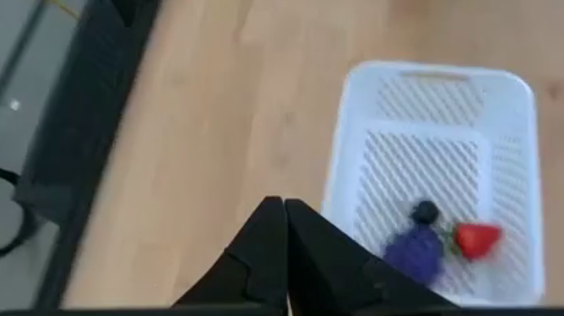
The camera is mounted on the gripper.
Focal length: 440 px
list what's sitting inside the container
red strawberry, small dark berry, purple lumpy item

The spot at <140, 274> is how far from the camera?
428 mm.

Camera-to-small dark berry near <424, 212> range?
400 mm.

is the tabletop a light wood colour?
Yes, the tabletop is a light wood colour.

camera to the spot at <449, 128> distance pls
451 mm.

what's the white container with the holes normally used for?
It's normally used for holding or draining small items such as fruit.

